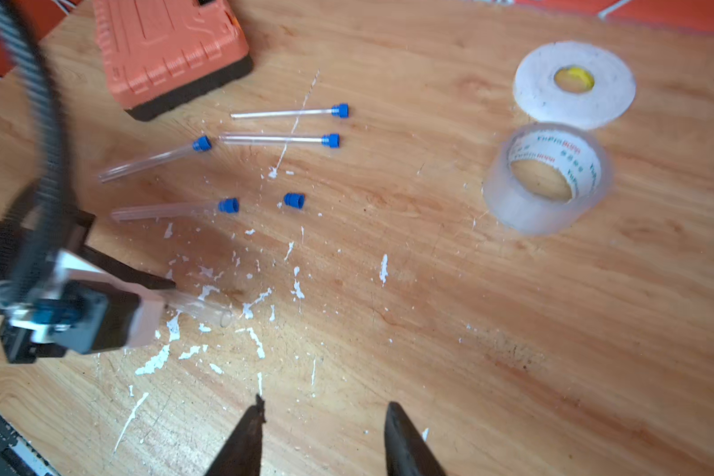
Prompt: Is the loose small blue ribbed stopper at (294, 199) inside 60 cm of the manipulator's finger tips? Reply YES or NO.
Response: YES

